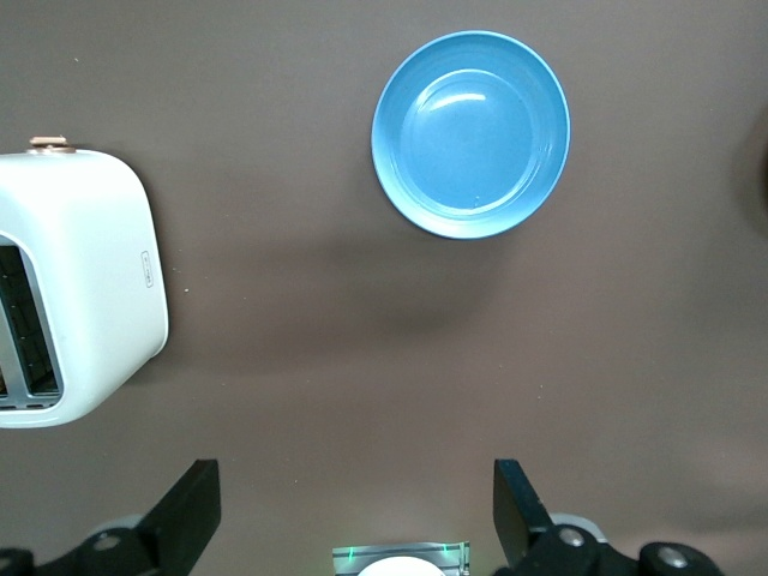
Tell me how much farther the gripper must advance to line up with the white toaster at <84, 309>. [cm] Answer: About 21 cm.
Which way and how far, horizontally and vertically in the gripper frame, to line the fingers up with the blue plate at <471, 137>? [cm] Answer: 9 cm to the right, then 19 cm up.
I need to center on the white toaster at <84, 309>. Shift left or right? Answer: Left.
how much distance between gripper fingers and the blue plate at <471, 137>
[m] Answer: About 0.40 m.
